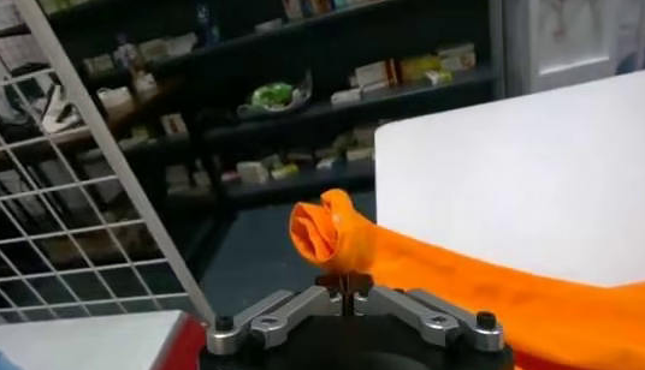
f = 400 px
Query: Point (249, 302) and point (382, 219): distance?
A: 2.09 meters
B: 1.19 meters
C: 0.38 meters
D: 0.67 meters
Result: B: 1.19 meters
Query: Point (382, 219) is how far from the camera?
A: 0.25 meters
B: 0.44 meters
Result: B: 0.44 meters
Query: Quick one: point (249, 302) or point (240, 221), which is farther out from the camera?
A: point (240, 221)
B: point (249, 302)
Result: A: point (240, 221)
